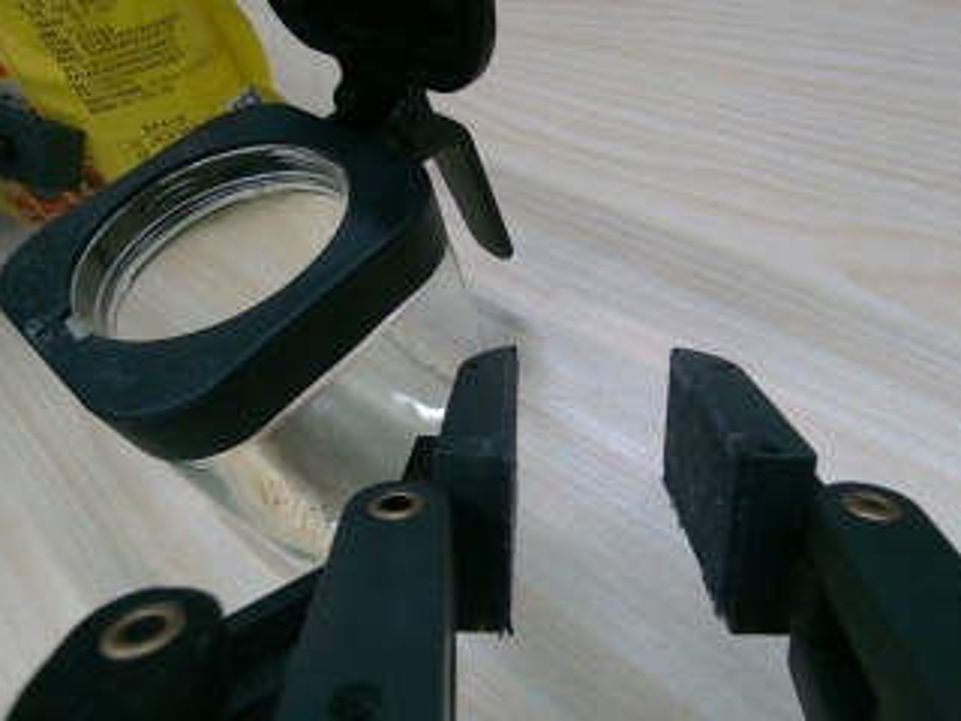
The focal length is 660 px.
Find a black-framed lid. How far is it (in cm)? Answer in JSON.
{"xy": [190, 389], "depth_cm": 10.3}
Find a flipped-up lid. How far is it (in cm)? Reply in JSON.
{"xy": [403, 40], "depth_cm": 12.8}
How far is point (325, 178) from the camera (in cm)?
14.2
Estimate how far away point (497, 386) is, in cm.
9.2
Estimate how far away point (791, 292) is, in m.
0.201
